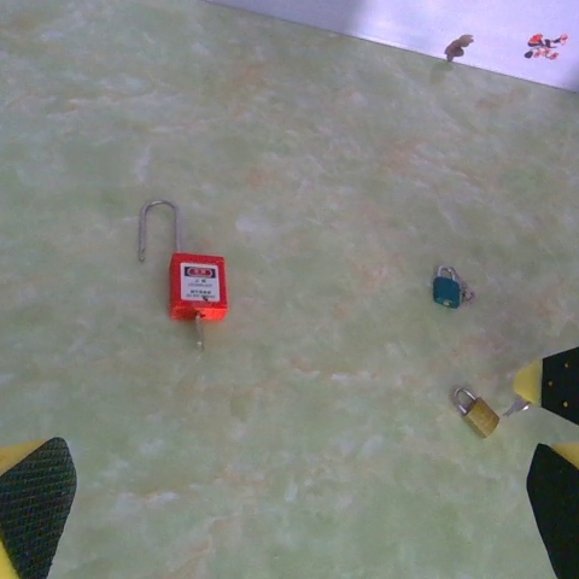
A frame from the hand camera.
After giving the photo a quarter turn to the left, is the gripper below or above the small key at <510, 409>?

below

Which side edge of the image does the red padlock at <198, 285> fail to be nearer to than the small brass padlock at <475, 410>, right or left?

right

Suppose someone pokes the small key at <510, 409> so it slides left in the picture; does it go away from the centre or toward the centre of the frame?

toward the centre

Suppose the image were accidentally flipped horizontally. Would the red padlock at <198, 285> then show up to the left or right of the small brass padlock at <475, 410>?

right

